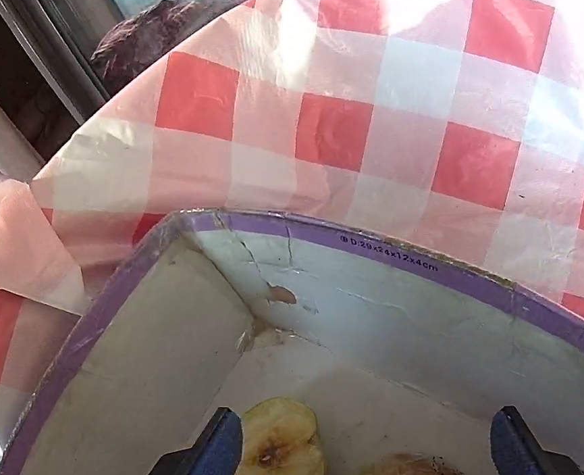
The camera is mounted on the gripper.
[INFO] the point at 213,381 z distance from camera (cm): 26.5
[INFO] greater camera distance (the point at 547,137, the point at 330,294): point at 547,137
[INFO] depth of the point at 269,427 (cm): 21.1
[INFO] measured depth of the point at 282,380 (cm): 25.7
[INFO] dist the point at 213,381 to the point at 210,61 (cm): 21.7
